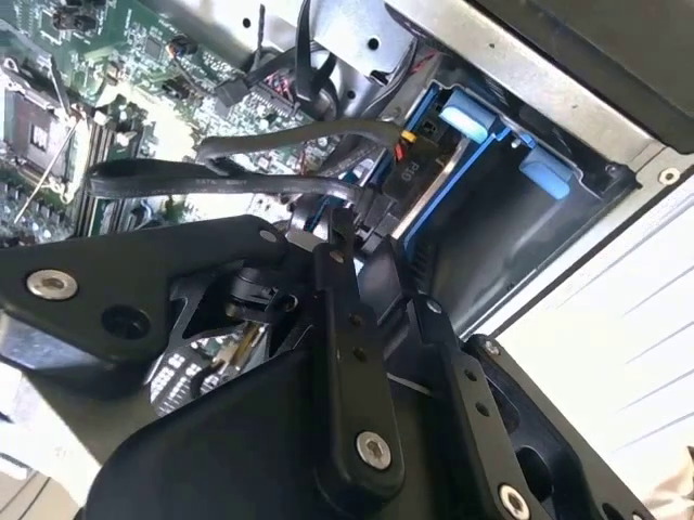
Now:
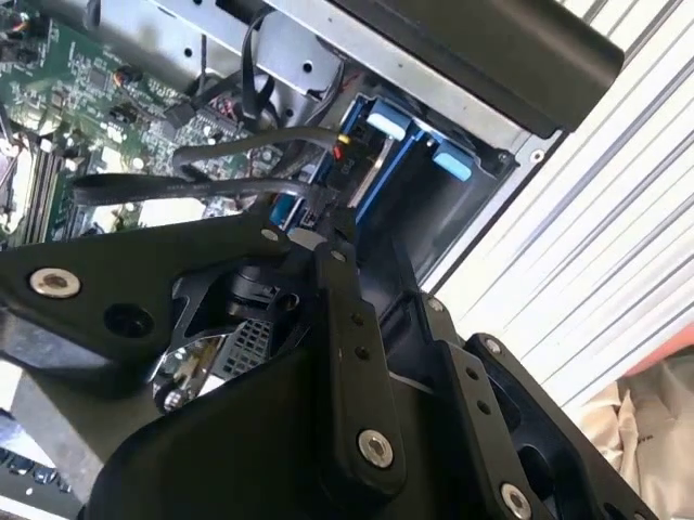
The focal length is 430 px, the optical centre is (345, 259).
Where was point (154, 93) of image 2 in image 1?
[208, 67]
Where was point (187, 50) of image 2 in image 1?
[245, 20]
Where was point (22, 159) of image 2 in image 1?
[79, 130]
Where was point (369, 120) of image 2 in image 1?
[442, 115]
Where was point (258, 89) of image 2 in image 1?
[316, 66]
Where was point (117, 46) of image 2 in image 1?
[174, 14]
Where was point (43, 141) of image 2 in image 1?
[97, 113]
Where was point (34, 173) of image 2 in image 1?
[89, 146]
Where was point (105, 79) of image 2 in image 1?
[160, 50]
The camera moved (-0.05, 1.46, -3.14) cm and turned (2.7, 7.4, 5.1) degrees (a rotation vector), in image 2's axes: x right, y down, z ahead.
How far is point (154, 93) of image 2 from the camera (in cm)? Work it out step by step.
Match in image 1: (208, 67)
Lens distortion: small
Corrected for the turn = (208, 67) rotated by (-2.7, -7.4, -5.1) degrees = (131, 97)
Parallax in x = 131 − 154 = -23 px
Pixels from centre = 131 − 345 = -214 px
Depth = (focal length × move right − pixels from centre × move ahead) ÷ parallax = (430 × (-0.05) − (-214) × (-3.14)) ÷ (-23) = (-21.5 − 671.96) ÷ (-23) = -693.46 ÷ (-23) = 30.2 cm
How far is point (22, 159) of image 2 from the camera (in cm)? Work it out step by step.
Match in image 1: (79, 130)
Lens distortion: small
Corrected for the turn = (79, 130) rotated by (-2.7, -7.4, -5.1) degrees = (-12, 169)
Parallax in x = -12 − 22 = -34 px
Pixels from centre = -12 − 345 = -357 px
Depth = (focal length × move right − pixels from centre × move ahead) ÷ parallax = (430 × (-0.05) − (-357) × (-3.14)) ÷ (-34) = (-21.5 − 1120.98) ÷ (-34) = -1142.48 ÷ (-34) = 33.6 cm
